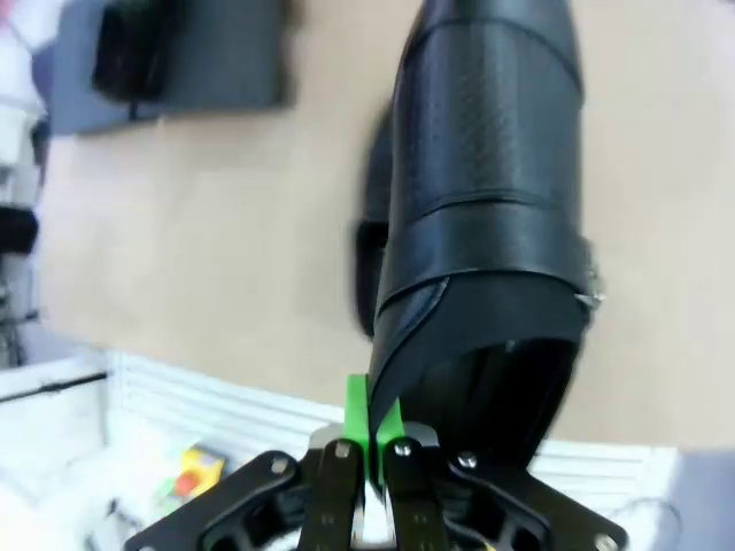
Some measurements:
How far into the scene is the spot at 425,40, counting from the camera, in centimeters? 12.7 cm
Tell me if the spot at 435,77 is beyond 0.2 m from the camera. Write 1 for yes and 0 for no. 0
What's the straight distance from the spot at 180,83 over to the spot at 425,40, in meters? 0.430 m
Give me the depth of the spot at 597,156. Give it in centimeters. 39.1 cm
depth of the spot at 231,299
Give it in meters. 0.509 m
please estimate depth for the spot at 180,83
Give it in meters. 0.437 m
